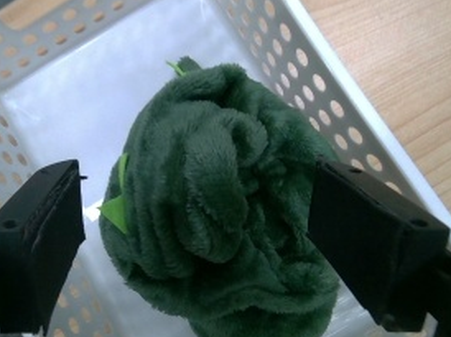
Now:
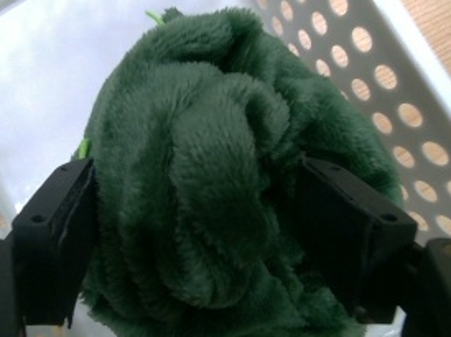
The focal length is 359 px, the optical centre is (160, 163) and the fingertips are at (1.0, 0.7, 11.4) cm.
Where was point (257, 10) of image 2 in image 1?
[249, 60]
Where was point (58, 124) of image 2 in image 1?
[95, 145]
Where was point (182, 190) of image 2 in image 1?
[191, 180]
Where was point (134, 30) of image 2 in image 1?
[156, 72]
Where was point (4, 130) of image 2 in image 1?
[54, 151]
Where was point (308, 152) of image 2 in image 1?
[285, 162]
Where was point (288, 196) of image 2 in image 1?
[272, 195]
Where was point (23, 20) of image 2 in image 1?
[71, 66]
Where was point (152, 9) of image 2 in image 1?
[170, 59]
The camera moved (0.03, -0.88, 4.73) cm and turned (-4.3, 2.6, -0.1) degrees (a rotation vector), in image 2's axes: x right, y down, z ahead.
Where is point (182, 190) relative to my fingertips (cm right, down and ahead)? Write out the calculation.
Match in image 1: (191, 180)
Lens distortion: small
Without the rotation = (191, 180) rotated by (4.3, -2.6, 0.1) degrees = (175, 153)
Parallax in y = 153 − 190 = -37 px
Pixels from centre = 153 − 163 = -10 px
Depth = (focal length × move down − pixels from centre × move ahead) ÷ parallax = (359 × (-0.88) − (-10) × 4.73) ÷ (-37) = (-315.92 − (-47.3)) ÷ (-37) = -268.62 ÷ (-37) = 7.3 cm
Right of the camera = (x − centre x) × depth ÷ focal length = (182 − 160) × 7.3 ÷ 359 = 0.4 cm
Down from the camera = (y − centre y) × depth ÷ focal length = (190 − 163) × 7.3 ÷ 359 = 0.5 cm
Offset = (right, down, depth) − fingertips = (0.4, 0.5, 7.3) − (1.0, 0.7, 11.4) = (-0.6, -0.2, -4.1) cm
Between the fingers? maybe
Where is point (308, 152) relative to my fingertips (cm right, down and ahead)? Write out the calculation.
Match in image 1: (285, 162)
Lens distortion: small
Without the rotation = (285, 162) rotated by (4.3, -2.6, 0.1) degrees = (267, 135)
Parallax in x = 267 − 308 = -41 px
Pixels from centre = 267 − 160 = 107 px
Depth = (focal length × move right − pixels from centre × move ahead) ÷ parallax = (359 × 0.03 − 107 × 4.73) ÷ (-41) = (10.77 − 506.11) ÷ (-41) = -495.34 ÷ (-41) = 12.1 cm
Right of the camera = (x − centre x) × depth ÷ focal length = (308 − 160) × 12.1 ÷ 359 = 5.0 cm
Down from the camera = (y − centre y) × depth ÷ focal length = (152 − 163) × 12.1 ÷ 359 = -0.4 cm
Offset = (right, down, depth) − fingertips = (5.0, -0.4, 12.1) − (1.0, 0.7, 11.4) = (4.0, -1.1, 0.7) cm
Between the fingers? maybe
